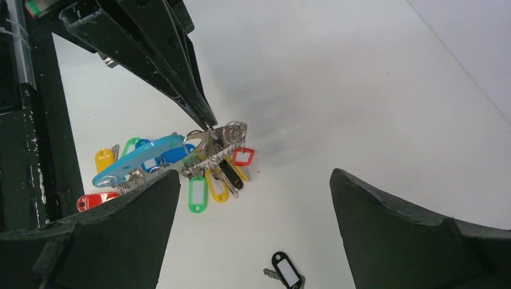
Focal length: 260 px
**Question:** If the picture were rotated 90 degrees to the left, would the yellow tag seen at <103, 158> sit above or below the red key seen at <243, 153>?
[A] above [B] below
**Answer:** B

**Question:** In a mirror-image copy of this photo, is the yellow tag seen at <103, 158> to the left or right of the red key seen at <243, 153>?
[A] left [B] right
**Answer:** B

